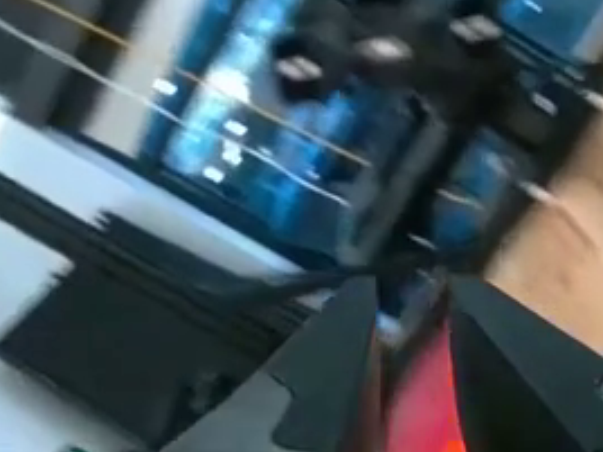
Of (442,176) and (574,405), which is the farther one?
(442,176)

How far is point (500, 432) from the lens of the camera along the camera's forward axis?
0.081 meters

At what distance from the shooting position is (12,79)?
3.826m

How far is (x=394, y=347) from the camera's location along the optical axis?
892mm

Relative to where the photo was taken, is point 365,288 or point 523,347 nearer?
point 523,347

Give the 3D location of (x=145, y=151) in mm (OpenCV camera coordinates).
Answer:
(-807, -392, 3866)

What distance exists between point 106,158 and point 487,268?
3.362 m

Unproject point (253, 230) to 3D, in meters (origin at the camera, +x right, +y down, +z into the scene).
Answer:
(-0.246, 0.019, 3.890)

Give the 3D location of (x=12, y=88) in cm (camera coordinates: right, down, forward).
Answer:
(-148.4, -71.3, 383.9)

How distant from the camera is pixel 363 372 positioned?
76mm

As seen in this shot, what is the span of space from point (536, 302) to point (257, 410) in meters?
0.588

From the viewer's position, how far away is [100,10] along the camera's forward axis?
366.1cm

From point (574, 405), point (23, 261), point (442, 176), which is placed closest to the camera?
point (574, 405)

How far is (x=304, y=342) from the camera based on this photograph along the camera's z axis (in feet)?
0.271

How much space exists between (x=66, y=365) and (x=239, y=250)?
99.3 centimetres

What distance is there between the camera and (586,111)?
27.66 inches

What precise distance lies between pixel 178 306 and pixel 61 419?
99.30 inches

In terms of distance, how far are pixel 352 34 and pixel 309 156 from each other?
315.4 centimetres

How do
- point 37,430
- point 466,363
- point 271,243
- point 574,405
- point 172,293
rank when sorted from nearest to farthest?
point 574,405 → point 466,363 → point 172,293 → point 37,430 → point 271,243

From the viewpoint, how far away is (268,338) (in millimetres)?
831

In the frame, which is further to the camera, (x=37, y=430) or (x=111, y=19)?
(x=111, y=19)

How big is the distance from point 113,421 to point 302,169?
58.35 inches

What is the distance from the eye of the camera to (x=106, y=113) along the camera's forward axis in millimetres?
3827
